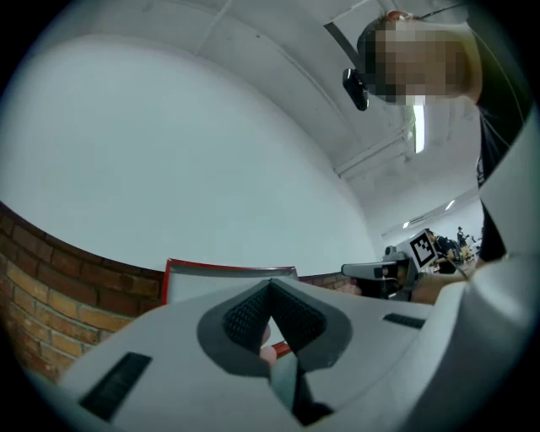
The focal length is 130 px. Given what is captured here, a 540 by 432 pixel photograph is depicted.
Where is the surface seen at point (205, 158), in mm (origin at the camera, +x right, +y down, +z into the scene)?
(-210, -189, 369)

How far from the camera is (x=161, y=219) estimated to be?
236 millimetres

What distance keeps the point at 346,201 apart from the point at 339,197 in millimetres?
329

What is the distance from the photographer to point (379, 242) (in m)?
2.460

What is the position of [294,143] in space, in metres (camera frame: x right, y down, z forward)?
(0.207, -0.617, 0.992)

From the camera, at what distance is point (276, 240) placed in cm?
45.5

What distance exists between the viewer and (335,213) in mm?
1052

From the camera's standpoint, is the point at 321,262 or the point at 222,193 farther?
the point at 321,262

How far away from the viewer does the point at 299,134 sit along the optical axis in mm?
1262

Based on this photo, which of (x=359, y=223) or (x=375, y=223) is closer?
(x=359, y=223)

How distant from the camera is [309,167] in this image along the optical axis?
1014 mm

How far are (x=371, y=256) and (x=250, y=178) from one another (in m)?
2.528

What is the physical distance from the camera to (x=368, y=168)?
2.130 m

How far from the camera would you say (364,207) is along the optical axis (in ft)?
9.608

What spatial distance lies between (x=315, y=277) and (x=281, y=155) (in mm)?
780

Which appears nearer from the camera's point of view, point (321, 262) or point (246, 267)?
point (246, 267)

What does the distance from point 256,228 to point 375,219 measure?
139.44 inches

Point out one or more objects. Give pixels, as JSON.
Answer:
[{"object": "lid", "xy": [210, 283]}]
